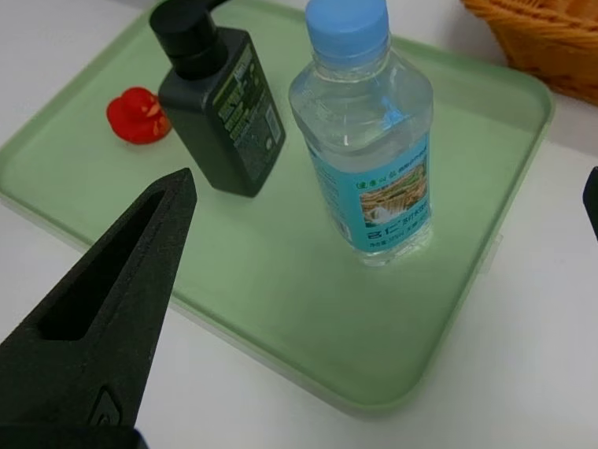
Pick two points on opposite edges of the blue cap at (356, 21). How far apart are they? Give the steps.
Real size ≈ 3.2 cm
Edges: (307, 30), (387, 17)
Size in the image = sqrt((387 - 307)^2 + (30 - 17)^2) = 81 px
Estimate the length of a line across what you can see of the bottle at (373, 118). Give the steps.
Real size ≈ 6.3 cm
Edges: (306, 143), (432, 97)
Size in the image = sqrt((432 - 306)^2 + (143 - 97)^2) = 134 px
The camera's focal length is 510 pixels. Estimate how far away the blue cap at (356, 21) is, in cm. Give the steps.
Depth = focal length * real size / size in the image = 510 * 3.2 / 81 = 20.1 cm
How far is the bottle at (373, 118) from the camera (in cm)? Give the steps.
Depth = focal length * real size / size in the image = 510 * 6.3 / 134 = 24.0 cm
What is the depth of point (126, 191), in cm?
39.0
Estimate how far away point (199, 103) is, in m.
0.284
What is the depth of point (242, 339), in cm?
31.1
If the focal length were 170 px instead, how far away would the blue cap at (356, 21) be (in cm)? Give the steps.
Depth = focal length * real size / size in the image = 170 * 3.2 / 81 = 6.7 cm
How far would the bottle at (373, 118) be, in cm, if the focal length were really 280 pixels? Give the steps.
Depth = focal length * real size / size in the image = 280 * 6.3 / 134 = 13.2 cm
